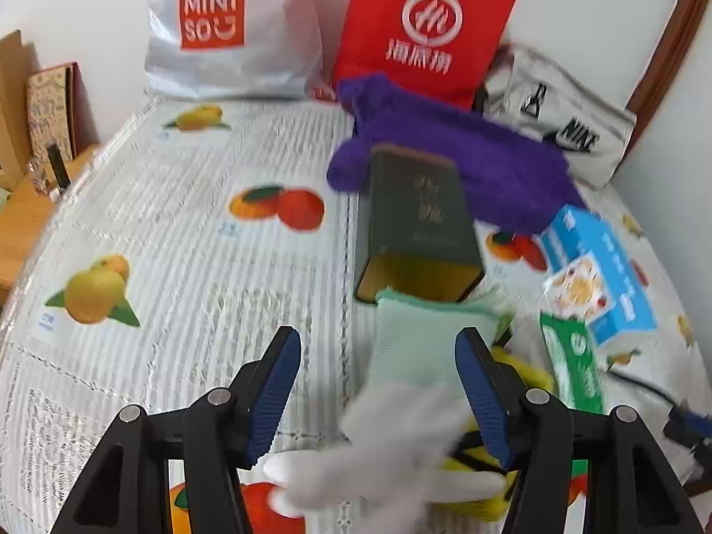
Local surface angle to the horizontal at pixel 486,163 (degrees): 2°
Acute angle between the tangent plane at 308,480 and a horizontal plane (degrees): 27°
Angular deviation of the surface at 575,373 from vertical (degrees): 85°
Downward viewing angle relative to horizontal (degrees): 51°
